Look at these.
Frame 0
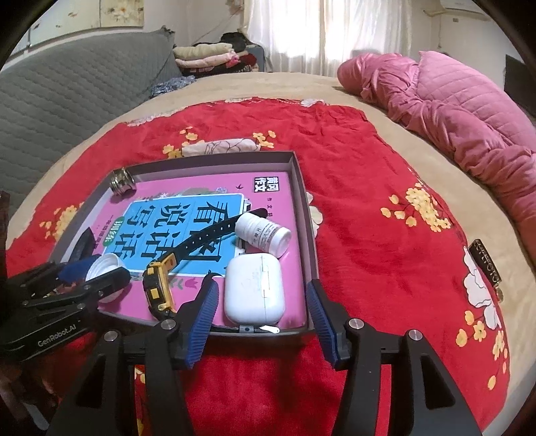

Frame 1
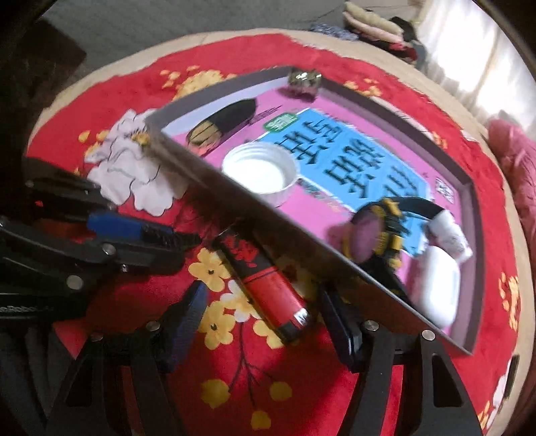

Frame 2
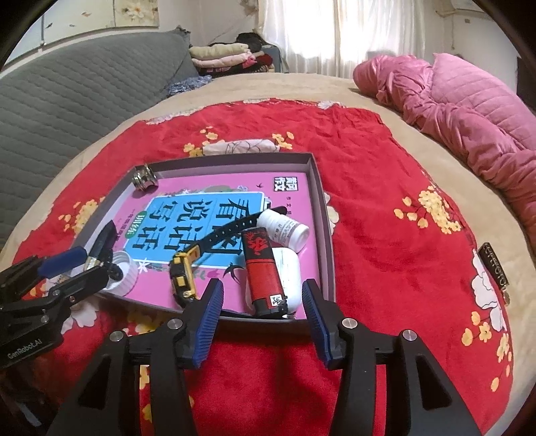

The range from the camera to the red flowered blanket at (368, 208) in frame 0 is 22.5cm.
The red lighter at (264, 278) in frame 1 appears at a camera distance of 11.4cm.
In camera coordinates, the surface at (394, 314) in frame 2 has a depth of 14.5cm.
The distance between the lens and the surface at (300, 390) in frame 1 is 8.8cm.
